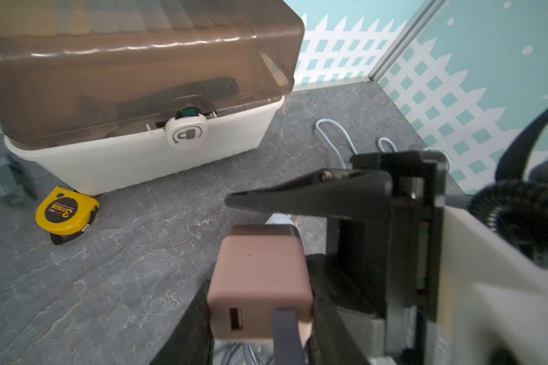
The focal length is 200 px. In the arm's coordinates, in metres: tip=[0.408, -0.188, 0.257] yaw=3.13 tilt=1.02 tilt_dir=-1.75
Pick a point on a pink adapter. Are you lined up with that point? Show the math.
Pink adapter: pixel (260, 278)
Spot straight below the gripper: (214, 300)
Error right in the image ≈ -0.004 m
Error up in the image ≈ 0.004 m
Image right, in the arm's axes = (cos(yaw), sin(yaw)) = (cos(3.13), sin(3.13)) = (-1.000, 0.012)
Image up, in the arm's axes = (-sin(yaw), cos(yaw)) = (-0.012, -1.000)
Move = error right · image right + error up · image up = -0.004 · (-1.000, 0.012) + 0.004 · (-0.012, -1.000) = (0.004, -0.004) m
Goal = tip + move = (0.408, -0.188) + (0.004, -0.004) = (0.412, -0.192) m
Distance to move = √(0.004² + (-0.004)²) = 0.006 m
Lined up (within 0.02 m)? 0.006 < 0.02, so yes
